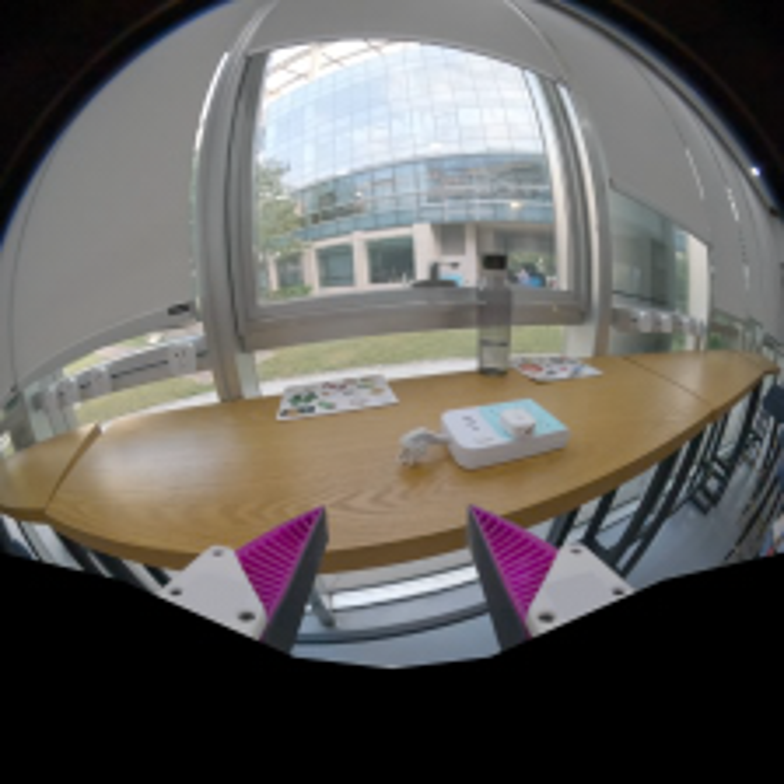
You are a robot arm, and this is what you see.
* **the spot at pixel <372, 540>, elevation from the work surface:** 0.000 m.
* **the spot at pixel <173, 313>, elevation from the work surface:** 0.211 m.
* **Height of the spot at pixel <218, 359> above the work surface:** 0.092 m.
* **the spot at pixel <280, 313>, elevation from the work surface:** 0.155 m.
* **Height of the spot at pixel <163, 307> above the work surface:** 0.229 m.
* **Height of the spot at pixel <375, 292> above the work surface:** 0.176 m.
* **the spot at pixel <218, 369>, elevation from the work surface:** 0.073 m.
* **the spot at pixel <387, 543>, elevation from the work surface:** 0.000 m.
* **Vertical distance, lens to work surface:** 0.229 m.
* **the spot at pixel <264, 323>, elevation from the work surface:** 0.143 m.
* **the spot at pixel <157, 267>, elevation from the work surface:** 0.316 m.
